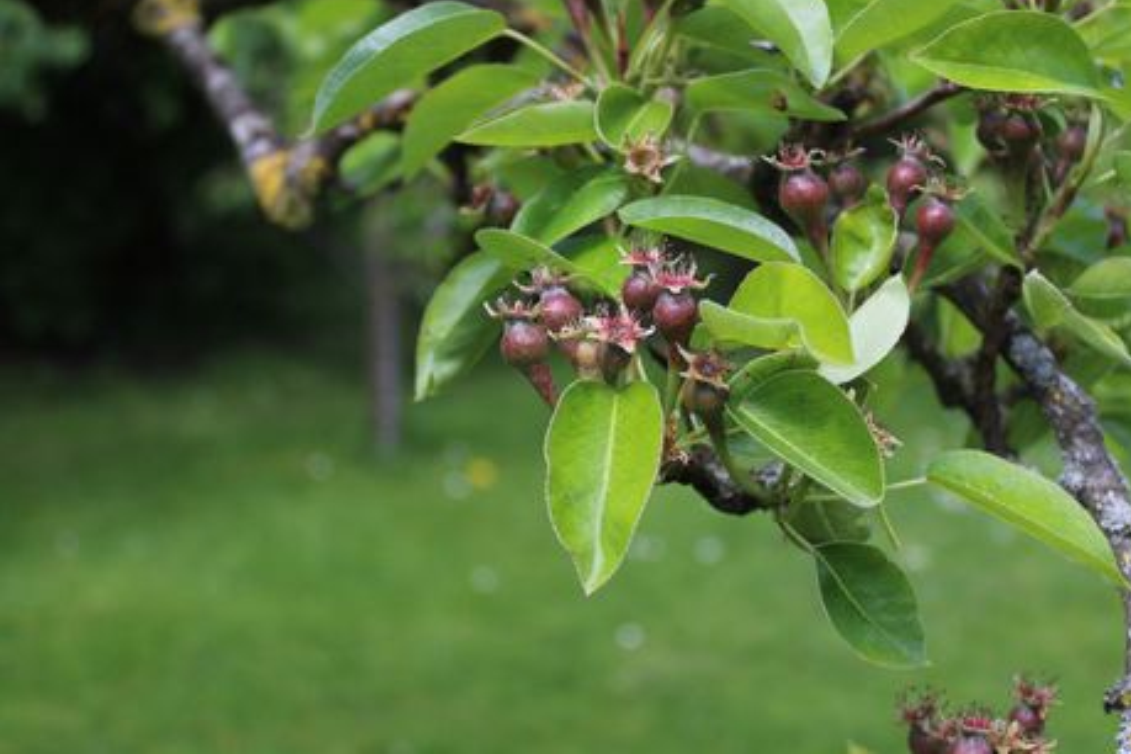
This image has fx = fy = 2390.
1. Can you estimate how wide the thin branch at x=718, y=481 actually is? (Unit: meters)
0.013m
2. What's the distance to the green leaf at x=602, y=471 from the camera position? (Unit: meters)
0.680m
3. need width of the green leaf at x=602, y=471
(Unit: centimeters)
3.0cm
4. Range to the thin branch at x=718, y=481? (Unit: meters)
0.744m
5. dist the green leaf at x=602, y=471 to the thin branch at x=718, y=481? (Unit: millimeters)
74mm
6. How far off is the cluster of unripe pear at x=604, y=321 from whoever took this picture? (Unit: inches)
27.8in
